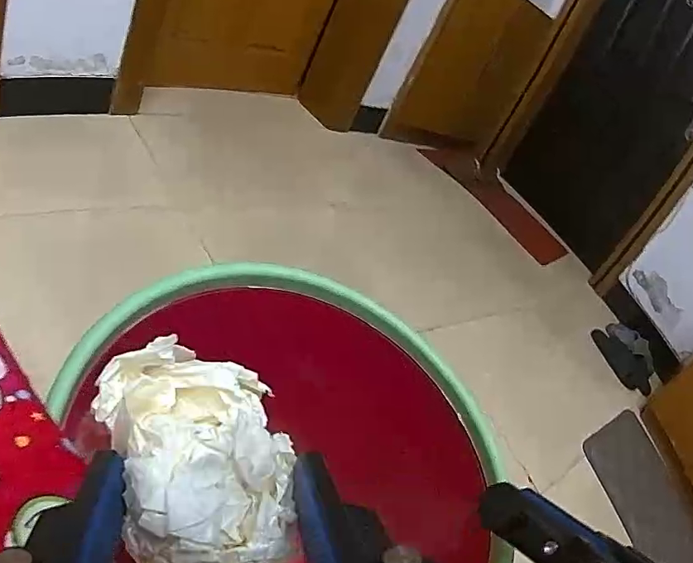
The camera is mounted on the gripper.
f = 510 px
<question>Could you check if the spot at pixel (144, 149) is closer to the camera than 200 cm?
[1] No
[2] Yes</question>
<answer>[2] Yes</answer>
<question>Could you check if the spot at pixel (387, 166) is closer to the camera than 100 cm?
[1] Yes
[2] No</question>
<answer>[2] No</answer>
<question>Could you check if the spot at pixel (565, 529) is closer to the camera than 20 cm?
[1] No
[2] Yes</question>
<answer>[2] Yes</answer>
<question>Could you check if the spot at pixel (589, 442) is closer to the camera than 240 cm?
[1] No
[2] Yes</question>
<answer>[2] Yes</answer>
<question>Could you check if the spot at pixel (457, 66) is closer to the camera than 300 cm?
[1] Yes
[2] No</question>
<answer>[1] Yes</answer>
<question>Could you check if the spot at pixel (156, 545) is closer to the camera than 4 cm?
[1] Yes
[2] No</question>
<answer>[2] No</answer>
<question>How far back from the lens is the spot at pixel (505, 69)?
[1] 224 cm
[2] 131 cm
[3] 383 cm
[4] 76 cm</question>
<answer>[1] 224 cm</answer>
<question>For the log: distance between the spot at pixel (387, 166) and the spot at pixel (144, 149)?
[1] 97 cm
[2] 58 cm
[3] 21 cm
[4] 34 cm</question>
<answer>[1] 97 cm</answer>
